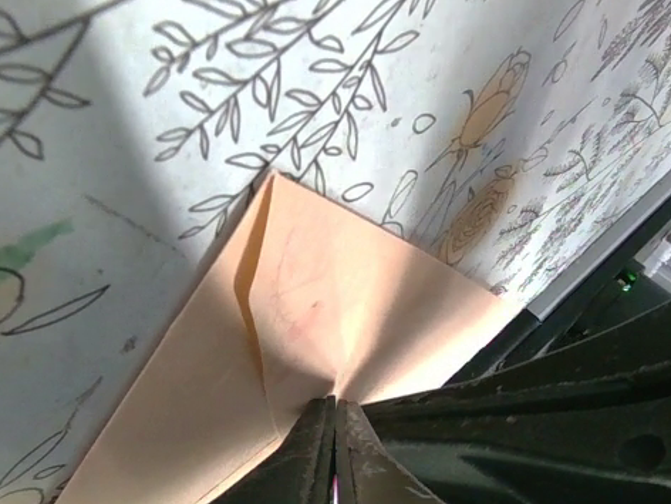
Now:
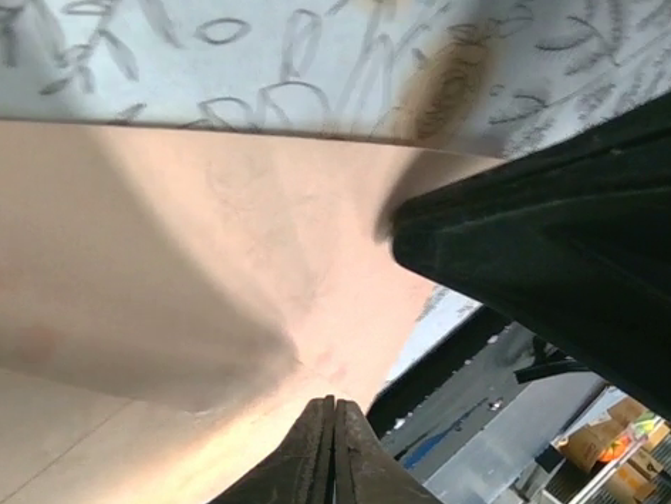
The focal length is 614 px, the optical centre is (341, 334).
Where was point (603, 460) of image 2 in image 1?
hidden
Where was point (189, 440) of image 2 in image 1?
out of view
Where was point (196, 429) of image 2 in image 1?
out of view
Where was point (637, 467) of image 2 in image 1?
hidden
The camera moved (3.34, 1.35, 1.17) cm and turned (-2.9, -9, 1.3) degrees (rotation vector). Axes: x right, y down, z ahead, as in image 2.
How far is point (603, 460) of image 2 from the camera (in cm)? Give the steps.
Same point in image 1: hidden, so can't triangulate
Estimated depth ≈ 357.4 cm
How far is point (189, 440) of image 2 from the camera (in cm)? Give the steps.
Same point in image 1: out of view, so can't triangulate
Estimated depth ≈ 15.0 cm
